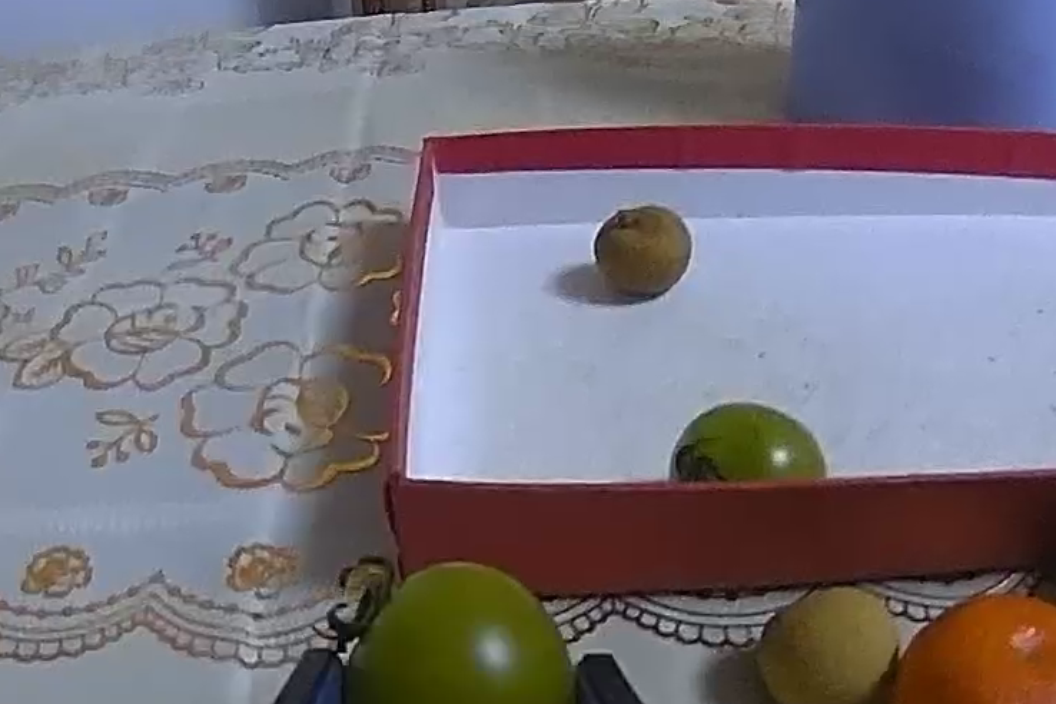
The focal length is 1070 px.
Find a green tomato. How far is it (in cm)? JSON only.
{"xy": [462, 694], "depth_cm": 13.2}
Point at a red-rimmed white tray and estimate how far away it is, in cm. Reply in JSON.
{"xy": [970, 306], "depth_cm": 31.6}
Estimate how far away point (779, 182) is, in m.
0.363
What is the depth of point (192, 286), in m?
0.358
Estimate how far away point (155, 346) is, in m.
0.326
